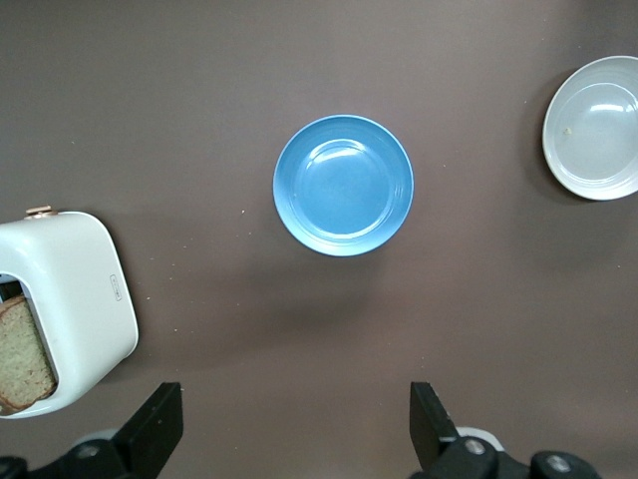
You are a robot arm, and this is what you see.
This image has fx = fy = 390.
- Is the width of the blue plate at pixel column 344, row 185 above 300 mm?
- no
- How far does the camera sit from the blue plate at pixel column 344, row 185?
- ~56.1 cm
